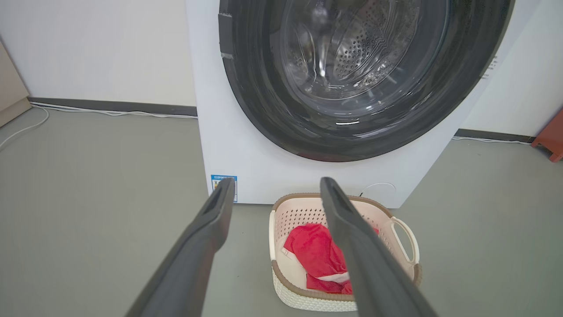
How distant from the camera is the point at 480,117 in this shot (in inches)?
42.50

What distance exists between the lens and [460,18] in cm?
38.4

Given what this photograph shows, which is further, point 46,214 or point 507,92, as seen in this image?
point 507,92

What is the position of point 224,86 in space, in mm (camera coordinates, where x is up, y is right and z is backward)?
(162, -113, -430)

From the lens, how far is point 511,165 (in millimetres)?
1046

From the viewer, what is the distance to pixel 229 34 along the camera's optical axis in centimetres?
35.0

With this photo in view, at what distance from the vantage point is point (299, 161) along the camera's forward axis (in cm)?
56.7

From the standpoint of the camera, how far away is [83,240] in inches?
20.23

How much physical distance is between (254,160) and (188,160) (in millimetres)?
338

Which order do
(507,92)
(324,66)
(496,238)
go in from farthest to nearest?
(507,92)
(496,238)
(324,66)

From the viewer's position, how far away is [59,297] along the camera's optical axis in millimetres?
423

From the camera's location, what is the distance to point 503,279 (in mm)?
593

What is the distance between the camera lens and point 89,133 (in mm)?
801

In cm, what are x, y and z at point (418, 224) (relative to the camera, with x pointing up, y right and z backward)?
(-18.6, 45.3, -70.3)

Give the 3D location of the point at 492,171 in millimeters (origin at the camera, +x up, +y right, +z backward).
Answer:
(-16, 1009, -989)

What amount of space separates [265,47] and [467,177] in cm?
105.9

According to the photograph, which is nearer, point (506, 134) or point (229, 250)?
point (229, 250)

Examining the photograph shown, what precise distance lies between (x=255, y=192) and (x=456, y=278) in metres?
0.612

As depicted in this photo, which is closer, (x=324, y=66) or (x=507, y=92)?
(x=324, y=66)

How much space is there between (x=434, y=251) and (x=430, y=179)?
361 mm

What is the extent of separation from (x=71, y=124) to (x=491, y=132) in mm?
2016

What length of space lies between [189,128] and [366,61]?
0.727m

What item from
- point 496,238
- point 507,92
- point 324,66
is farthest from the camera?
point 507,92
